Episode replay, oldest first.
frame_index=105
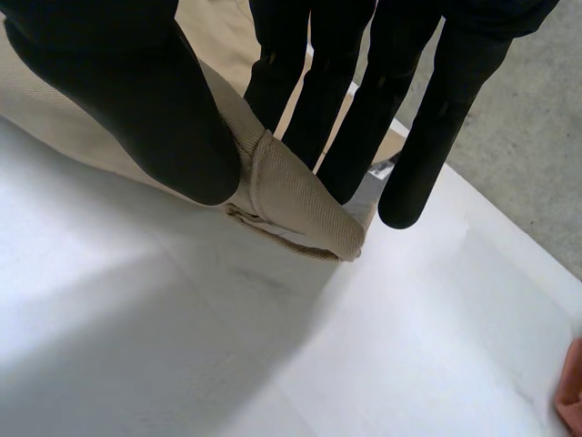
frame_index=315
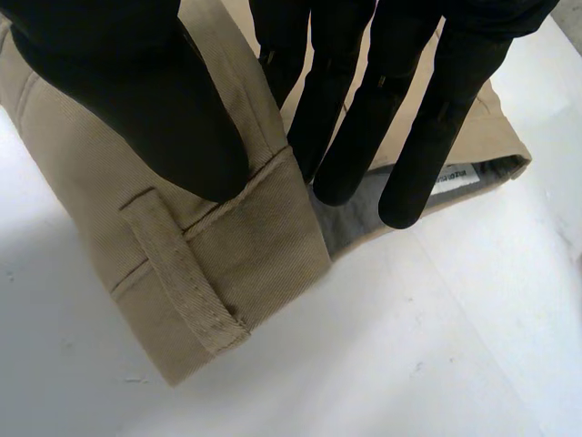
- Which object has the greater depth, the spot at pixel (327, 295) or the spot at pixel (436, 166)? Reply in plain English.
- The farther one is the spot at pixel (327, 295).
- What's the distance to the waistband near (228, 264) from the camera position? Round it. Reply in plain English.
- Close to 4 in.
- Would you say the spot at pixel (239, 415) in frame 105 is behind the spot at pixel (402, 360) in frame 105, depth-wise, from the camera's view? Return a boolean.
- False
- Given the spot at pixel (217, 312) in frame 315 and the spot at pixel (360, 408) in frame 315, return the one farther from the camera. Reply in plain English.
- That's the spot at pixel (360, 408) in frame 315.
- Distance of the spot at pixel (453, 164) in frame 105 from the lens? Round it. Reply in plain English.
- Maybe 24 in.
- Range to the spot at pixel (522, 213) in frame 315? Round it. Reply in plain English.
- Its depth is about 11 in.
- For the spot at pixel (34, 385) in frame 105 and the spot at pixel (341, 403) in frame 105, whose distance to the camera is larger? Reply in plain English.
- I'd go with the spot at pixel (341, 403) in frame 105.
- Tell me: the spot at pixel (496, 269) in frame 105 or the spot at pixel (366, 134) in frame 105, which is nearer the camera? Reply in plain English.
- It looks like the spot at pixel (366, 134) in frame 105 is nearer.
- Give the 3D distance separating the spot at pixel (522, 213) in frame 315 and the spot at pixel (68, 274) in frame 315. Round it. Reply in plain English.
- 12 in or so.
